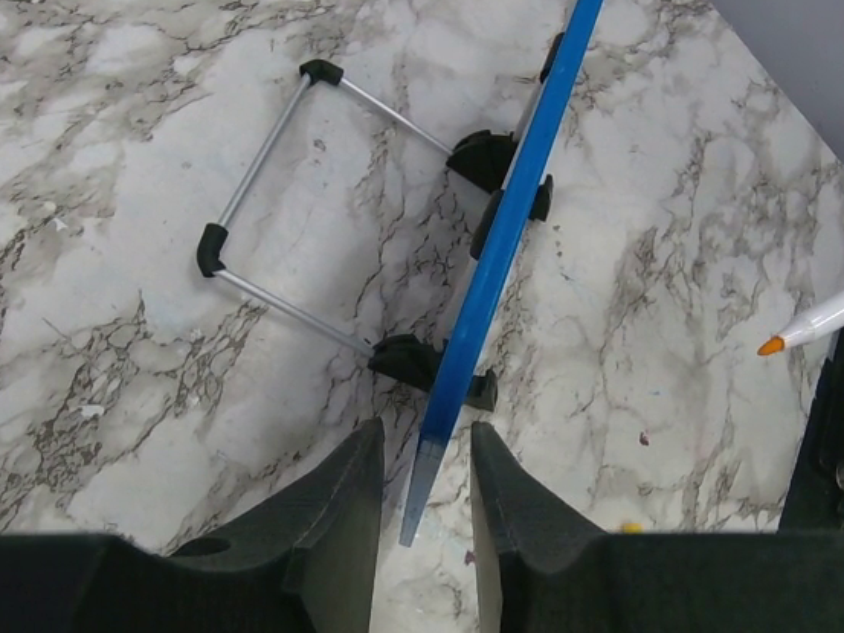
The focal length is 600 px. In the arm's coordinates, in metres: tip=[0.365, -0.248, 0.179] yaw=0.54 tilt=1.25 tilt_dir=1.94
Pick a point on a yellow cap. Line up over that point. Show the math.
Yellow cap: at (776, 343)
Going straight down, the gripper lands at: (288, 500)
Offset right in the image ≈ 0.072 m
Offset up in the image ≈ 0.020 m
Image right, in the arm's axes = (cos(yaw), sin(yaw)) = (cos(0.54), sin(0.54)) = (0.858, 0.514)
Image up, in the arm's axes = (-sin(yaw), cos(yaw)) = (-0.514, 0.858)
Move = offset right × image right + offset up × image up = 0.072 × (0.858, 0.514) + 0.020 × (-0.514, 0.858) = (0.051, 0.054) m
New position = tip + move = (0.365, -0.248) + (0.051, 0.054) = (0.416, -0.194) m
Length of the move = √(0.051² + 0.054²) = 0.074 m
Lined up to begin with (within 0.02 m)? 0.074 ≥ 0.02, so no
